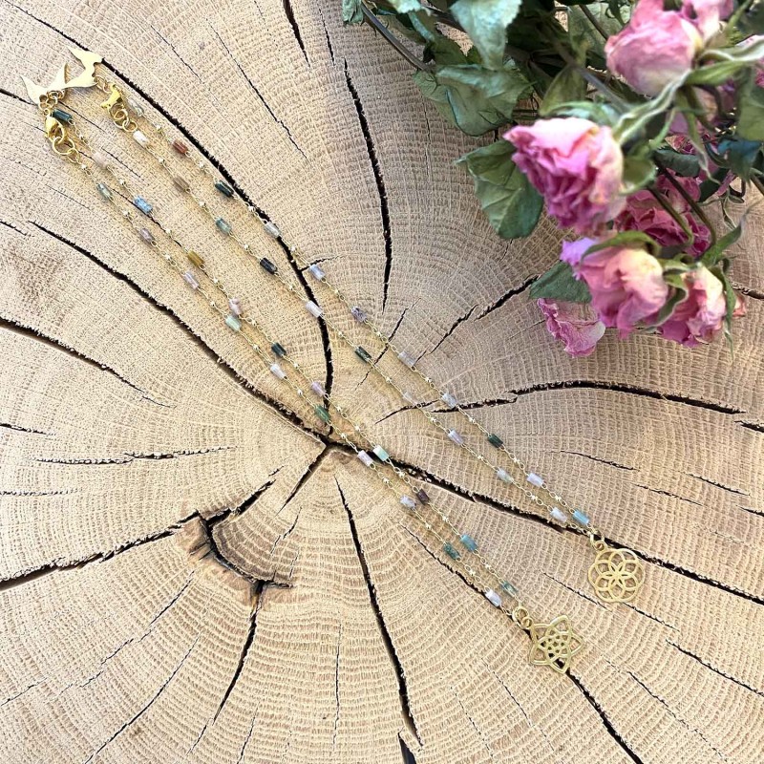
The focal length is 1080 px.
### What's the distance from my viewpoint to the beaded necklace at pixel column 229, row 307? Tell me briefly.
331 millimeters or so.

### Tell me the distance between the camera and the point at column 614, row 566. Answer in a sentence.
Its depth is about 322 millimeters.

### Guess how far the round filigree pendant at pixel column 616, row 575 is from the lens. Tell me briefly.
Roughly 322 millimeters from the viewpoint.

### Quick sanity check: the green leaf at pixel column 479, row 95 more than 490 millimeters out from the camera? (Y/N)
N.

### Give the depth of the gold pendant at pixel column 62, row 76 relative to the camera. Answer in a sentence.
The camera is 332 millimeters from the gold pendant at pixel column 62, row 76.

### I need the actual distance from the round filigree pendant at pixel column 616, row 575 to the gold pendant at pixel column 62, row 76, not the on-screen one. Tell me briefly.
Close to 226 millimeters.

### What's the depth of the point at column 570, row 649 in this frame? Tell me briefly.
321 millimeters, roughly.

